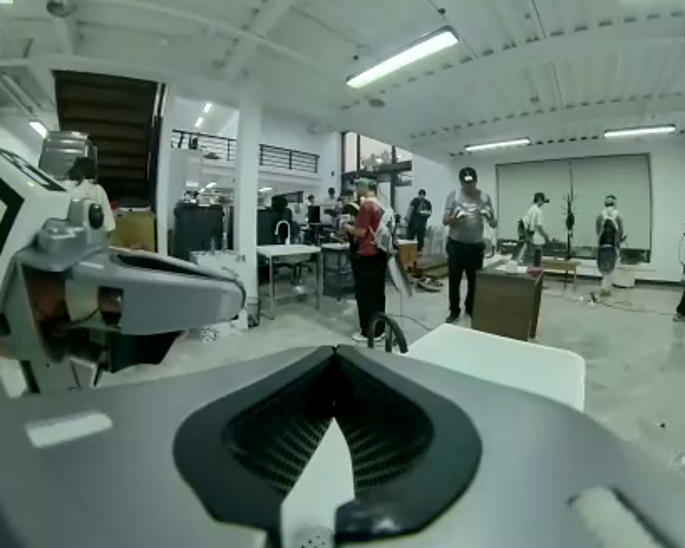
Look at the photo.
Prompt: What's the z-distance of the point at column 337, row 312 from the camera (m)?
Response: 3.151

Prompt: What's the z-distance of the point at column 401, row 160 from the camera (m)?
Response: 4.834

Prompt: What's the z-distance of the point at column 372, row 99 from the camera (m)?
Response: 2.358

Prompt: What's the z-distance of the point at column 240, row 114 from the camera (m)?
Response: 2.409

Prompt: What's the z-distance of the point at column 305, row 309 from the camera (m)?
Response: 3.182

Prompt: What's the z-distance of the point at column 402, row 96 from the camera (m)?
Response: 2.770

